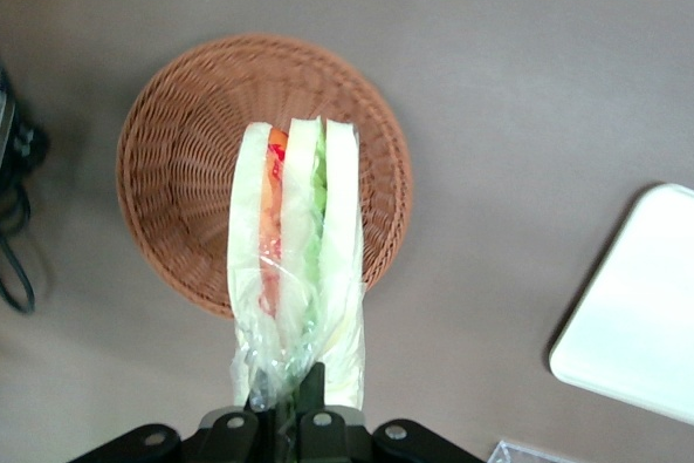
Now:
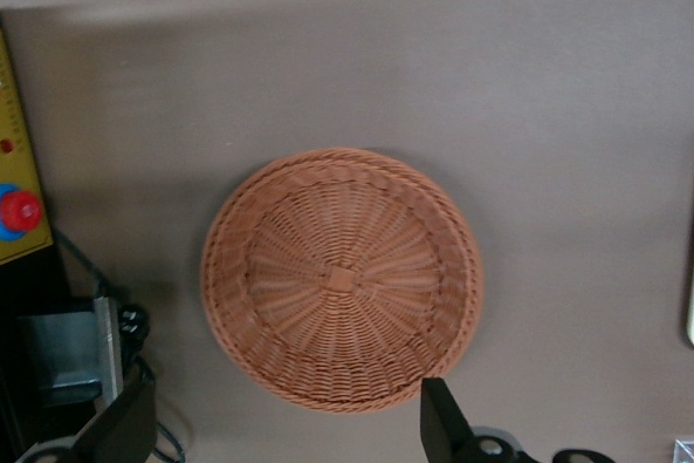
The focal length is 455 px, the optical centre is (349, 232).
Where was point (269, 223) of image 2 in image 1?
[219, 99]
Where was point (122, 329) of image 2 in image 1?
[11, 146]
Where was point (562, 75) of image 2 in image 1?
[551, 81]
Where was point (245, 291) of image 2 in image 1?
[166, 159]
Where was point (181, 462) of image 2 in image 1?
[29, 312]
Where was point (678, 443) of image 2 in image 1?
[500, 444]
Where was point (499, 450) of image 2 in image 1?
on the gripper
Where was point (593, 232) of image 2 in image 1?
[514, 237]
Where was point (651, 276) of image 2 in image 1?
[543, 295]
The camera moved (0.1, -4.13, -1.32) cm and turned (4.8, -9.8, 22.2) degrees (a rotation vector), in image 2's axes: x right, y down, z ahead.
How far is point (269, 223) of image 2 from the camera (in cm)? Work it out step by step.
Match in image 1: (219, 99)
Lens distortion: small
With the camera's turn undone = (219, 99) rotated by (-4.8, 9.8, -22.2) degrees = (269, 184)
Disparity in y = 184 − 223 = -39 px
Pixels from centre = 184 − 232 = -48 px
Depth = (focal length × move down − pixels from centre × move ahead) / disparity = (455 × (-4.13) − (-48) × (-1.32)) / (-39) = (-1879.15 − 63.36) / (-39) = -1942.51 / (-39) = 49.8 cm
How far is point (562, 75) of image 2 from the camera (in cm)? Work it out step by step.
Match in image 1: (551, 81)
Lens distortion: small
With the camera's turn undone = (551, 81) rotated by (-4.8, 9.8, -22.2) degrees = (571, 28)
Disparity in y = 28 − 75 = -47 px
Pixels from centre = 28 − 232 = -204 px
Depth = (focal length × move down − pixels from centre × move ahead) / disparity = (455 × (-4.13) − (-204) × (-1.32)) / (-47) = (-1879.15 − 269.28) / (-47) = -2148.43 / (-47) = 45.7 cm
